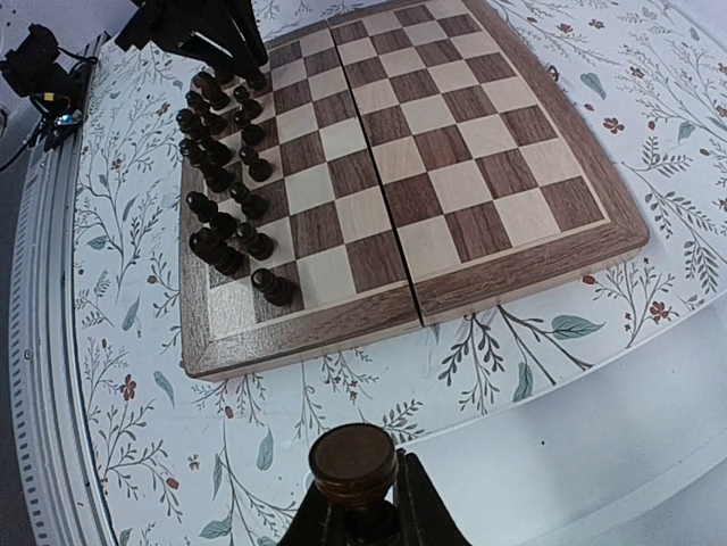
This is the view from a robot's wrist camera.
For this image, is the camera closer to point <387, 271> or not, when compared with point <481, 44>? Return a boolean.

True

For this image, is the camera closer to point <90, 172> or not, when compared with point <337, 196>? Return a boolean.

False

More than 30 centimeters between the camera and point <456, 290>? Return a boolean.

False

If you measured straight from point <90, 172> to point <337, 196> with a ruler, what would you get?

32.3 centimeters

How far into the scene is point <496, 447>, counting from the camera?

18.2 centimeters

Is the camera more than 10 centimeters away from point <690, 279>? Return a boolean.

True

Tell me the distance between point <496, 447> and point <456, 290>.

8.7 centimeters

